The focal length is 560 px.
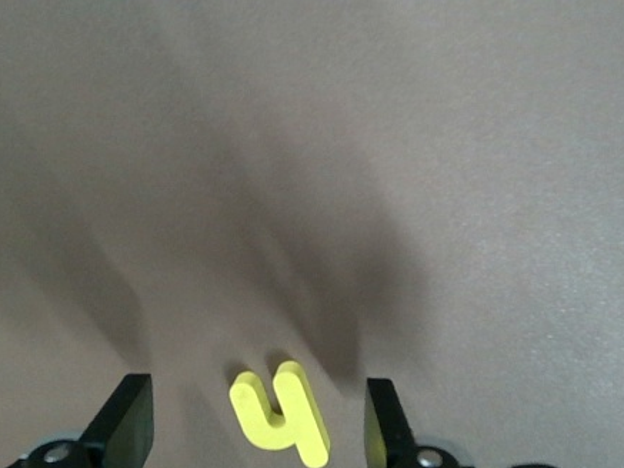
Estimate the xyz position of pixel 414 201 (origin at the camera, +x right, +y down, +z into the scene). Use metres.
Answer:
(0.029, -0.009, 0.158)

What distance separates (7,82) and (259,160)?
81mm

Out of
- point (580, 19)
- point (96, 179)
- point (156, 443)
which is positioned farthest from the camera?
point (156, 443)

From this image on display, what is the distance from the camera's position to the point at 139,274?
17.2cm

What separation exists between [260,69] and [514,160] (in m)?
0.07

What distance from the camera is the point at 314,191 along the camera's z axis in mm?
160

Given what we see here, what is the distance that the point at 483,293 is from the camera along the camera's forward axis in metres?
0.16

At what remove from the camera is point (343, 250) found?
16.3cm

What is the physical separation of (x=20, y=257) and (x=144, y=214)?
46 millimetres

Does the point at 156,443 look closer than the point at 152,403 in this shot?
No

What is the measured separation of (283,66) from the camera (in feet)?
0.50

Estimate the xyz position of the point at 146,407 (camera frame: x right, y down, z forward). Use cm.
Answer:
(-4.5, 4.7, 15.2)

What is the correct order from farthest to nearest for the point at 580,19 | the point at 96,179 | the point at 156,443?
the point at 156,443 > the point at 96,179 > the point at 580,19

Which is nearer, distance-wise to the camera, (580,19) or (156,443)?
(580,19)

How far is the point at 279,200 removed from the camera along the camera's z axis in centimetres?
16.2

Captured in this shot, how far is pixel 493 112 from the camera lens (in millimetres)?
149

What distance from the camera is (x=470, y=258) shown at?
160 millimetres

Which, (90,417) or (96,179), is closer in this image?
(96,179)

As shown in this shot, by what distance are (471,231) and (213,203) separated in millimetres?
75

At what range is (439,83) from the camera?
0.489ft

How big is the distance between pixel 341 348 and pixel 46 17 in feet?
0.43

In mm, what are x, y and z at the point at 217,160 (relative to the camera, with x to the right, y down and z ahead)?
(-28, -22, 161)
